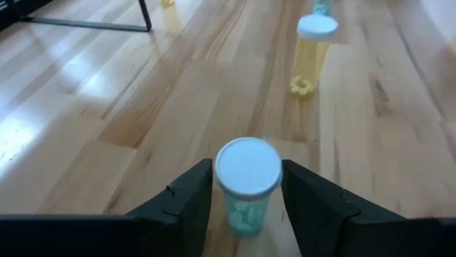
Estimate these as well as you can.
Prompt: If the photo is revealed on screen with a downward wipe, which of the white cap @ [247, 160] or the yellow bottle @ [317, 26] shows up first?
Response: The yellow bottle

Prompt: If this were one lens of a stereo pair, which would show the larger disparity between left and right images: the white cap @ [247, 160] or the yellow bottle @ [317, 26]?
Response: The white cap

Prompt: The white cap @ [247, 160] is not as close as the yellow bottle @ [317, 26] to which side edge of the photo, left or right?
Response: Right

Prompt: Would a camera move just long enough to touch the yellow bottle @ [317, 26] be too short to touch the white cap @ [247, 160]?
Response: No

Prompt: Suppose a robot must pull the yellow bottle @ [317, 26], not push it, so it ends up further off-centre in the image. Which side of the yellow bottle @ [317, 26] should the gripper hold, left or right?
Response: Right

